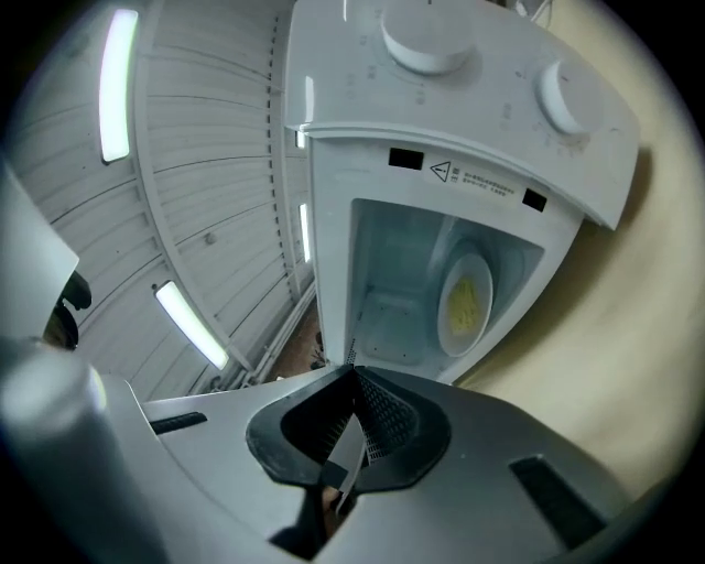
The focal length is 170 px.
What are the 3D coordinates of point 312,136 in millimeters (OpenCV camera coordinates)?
(-26, -93, 84)

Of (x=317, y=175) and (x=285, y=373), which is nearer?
(x=317, y=175)

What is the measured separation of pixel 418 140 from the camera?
7.6cm

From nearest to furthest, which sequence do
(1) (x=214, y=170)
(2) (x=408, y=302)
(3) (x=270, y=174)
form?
(2) (x=408, y=302) → (1) (x=214, y=170) → (3) (x=270, y=174)

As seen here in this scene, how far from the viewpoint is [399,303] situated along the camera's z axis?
18.27 inches

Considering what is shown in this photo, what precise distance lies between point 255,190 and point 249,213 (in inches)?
15.02

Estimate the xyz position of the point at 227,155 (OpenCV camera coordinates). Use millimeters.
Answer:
(-1603, -1600, 1502)

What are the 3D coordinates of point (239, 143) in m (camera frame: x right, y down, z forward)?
(-1.539, -1.863, 1.588)

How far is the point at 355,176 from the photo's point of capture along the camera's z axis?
105mm

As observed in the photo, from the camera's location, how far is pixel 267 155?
214.9 centimetres

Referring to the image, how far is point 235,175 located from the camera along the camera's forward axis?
1.735 meters

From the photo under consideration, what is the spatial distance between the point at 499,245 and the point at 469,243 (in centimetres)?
8.0

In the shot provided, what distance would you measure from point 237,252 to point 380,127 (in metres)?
2.730

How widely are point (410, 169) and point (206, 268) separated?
2.462 meters

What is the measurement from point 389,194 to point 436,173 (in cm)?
3.5

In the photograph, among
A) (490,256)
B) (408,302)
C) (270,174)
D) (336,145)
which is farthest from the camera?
(270,174)

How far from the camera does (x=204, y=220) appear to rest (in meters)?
1.508

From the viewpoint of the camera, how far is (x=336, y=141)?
0.091 metres

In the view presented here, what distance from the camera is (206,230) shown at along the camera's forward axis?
1573 millimetres

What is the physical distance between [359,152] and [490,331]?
0.236 meters

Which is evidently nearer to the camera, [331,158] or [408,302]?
[331,158]

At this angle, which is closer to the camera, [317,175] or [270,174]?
[317,175]

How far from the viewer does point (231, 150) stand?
1523 millimetres
